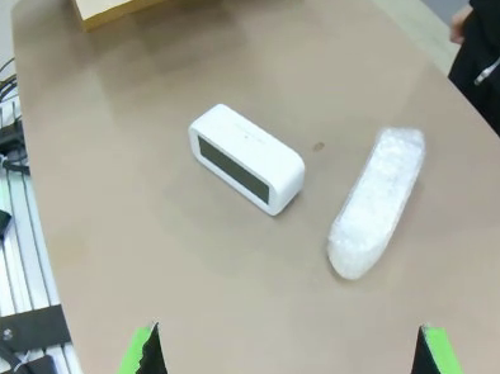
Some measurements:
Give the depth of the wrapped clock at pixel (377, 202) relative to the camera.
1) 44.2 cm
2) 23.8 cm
1)
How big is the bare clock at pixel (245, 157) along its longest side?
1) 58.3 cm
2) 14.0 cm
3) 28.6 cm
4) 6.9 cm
2)
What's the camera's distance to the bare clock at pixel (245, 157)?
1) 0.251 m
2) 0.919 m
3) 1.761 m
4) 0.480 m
4)
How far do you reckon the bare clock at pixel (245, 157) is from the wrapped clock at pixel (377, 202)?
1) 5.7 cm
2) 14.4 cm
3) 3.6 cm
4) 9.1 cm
2)
